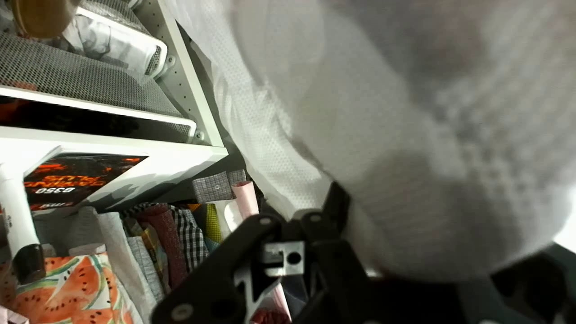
closest to cam between the spot at pixel (6,200) and the spot at pixel (120,269)?

That would be the spot at pixel (6,200).

Quick one: depth of the spot at pixel (61,241)?

I'd estimate 59.4 cm.

Tell me the distance between the camera and the spot at pixel (54,180).

The spot at pixel (54,180) sits about 48.6 cm away.

